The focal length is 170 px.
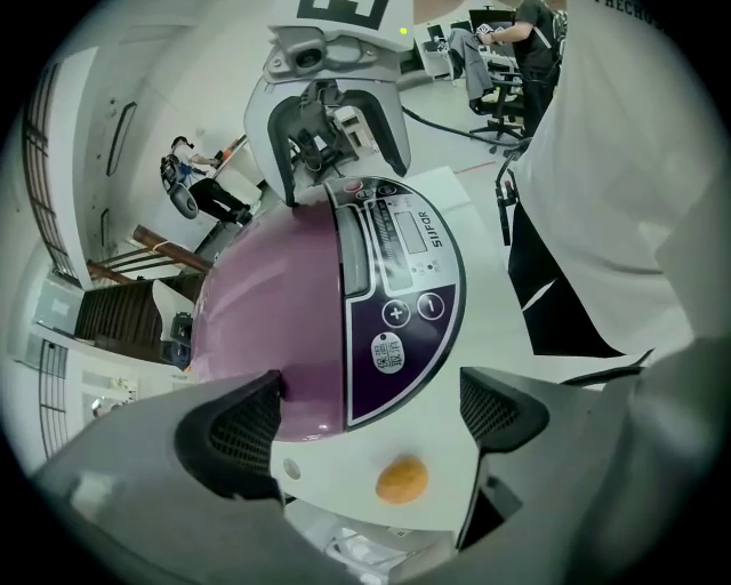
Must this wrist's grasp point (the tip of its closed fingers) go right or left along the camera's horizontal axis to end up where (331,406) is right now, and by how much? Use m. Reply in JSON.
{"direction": "left", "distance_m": 0.028}

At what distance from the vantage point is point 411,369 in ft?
0.28

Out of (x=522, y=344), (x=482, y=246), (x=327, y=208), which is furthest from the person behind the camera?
(x=482, y=246)

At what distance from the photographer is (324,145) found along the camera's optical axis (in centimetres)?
155.1

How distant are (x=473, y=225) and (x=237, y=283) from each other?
0.39 m

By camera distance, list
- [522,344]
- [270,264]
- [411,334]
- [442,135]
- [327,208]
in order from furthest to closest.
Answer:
[442,135] > [522,344] > [327,208] > [270,264] > [411,334]

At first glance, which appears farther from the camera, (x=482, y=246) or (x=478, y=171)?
(x=478, y=171)

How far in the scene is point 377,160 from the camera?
1764 mm

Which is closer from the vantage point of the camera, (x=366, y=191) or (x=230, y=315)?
(x=230, y=315)

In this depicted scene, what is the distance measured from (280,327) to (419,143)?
92.44 inches

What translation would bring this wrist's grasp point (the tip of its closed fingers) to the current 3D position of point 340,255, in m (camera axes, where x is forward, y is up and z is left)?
(0.001, 0.075, 0.025)

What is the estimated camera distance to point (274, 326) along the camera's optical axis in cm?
10.1

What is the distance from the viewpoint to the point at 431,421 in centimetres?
22.8

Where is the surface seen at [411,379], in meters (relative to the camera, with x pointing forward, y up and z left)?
(0.082, -0.049, -0.023)

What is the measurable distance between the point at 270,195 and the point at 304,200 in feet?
8.65

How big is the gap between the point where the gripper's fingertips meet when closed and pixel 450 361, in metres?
0.20

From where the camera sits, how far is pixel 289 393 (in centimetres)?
10.0

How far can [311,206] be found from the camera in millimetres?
140

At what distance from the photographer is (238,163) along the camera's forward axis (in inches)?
69.95

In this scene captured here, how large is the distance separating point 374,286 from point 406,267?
0.02 metres

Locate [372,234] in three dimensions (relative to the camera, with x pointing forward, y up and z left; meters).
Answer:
(0.114, 0.036, -0.004)

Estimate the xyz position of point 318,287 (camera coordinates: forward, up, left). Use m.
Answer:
(0.106, 0.000, 0.031)

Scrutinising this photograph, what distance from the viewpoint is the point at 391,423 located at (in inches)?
9.81

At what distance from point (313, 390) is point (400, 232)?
0.371ft

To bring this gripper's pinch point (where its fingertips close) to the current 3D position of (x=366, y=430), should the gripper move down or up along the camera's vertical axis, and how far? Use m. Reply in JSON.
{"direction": "down", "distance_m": 0.207}

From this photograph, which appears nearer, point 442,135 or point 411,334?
point 411,334

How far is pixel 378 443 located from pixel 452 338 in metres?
0.30
